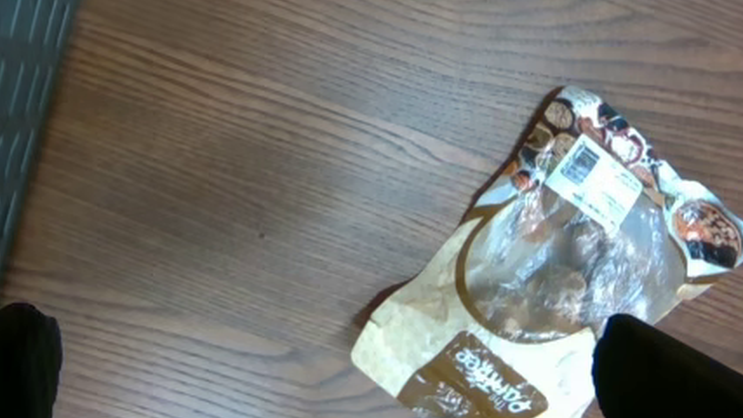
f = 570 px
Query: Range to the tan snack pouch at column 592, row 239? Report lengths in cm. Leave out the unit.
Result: 34.4
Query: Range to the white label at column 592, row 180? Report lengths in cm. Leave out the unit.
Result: 34.7
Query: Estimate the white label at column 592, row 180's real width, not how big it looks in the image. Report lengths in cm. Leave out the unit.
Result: 4.9
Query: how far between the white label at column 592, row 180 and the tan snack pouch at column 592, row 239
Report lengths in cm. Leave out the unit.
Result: 3.6
